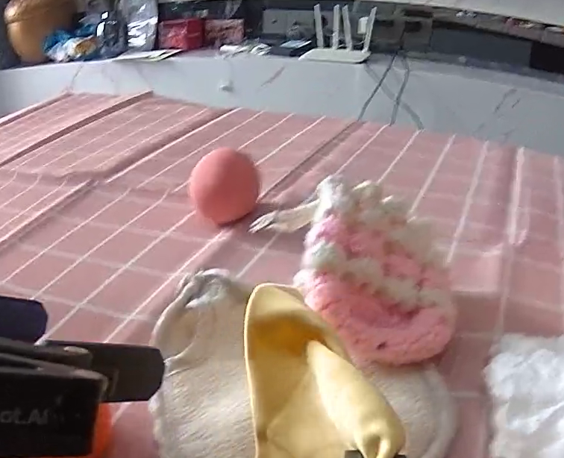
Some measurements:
Tell me whether point [173, 80] is closer to the camera than point [218, 124]. Return JSON.
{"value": false}
Tell me the distance from the viewpoint to point [201, 43]. I need it in millimetres. Return JSON.
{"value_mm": 2061}
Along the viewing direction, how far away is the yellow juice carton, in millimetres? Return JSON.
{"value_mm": null}
Point to a pink-and-white knitted pouch, then give the depth in millimetres. Return JSON.
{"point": [380, 296], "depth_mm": 250}
Which one is closer to the lens, the yellow cloth seen at [312, 393] or point [292, 22], in this image? Return JSON.
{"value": "yellow cloth seen at [312, 393]"}
In terms of distance from the camera, does the pink ball exceed point [248, 409]? Return JSON.
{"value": true}
